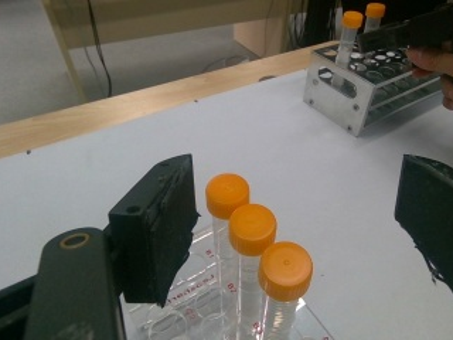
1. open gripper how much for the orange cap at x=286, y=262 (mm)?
20 mm or so.
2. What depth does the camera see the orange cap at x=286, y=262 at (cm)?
About 11.8 cm.
